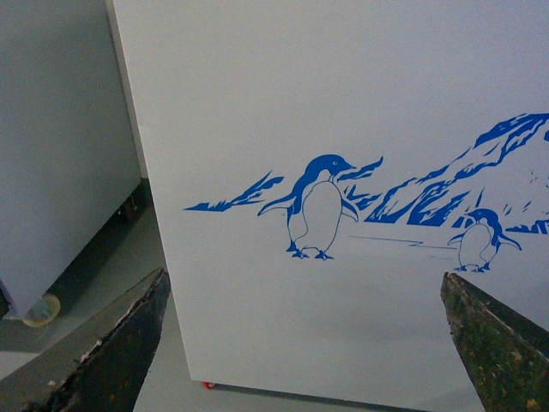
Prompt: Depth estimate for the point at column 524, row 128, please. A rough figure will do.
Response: 0.29 metres

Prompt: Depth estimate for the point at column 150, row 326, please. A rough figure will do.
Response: 0.09 metres

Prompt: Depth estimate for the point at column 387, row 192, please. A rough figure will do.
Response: 0.33 metres

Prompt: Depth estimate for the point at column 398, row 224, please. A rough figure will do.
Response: 0.35 metres

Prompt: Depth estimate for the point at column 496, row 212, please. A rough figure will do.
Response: 0.33 metres

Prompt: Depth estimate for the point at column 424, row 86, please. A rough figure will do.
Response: 0.28 metres

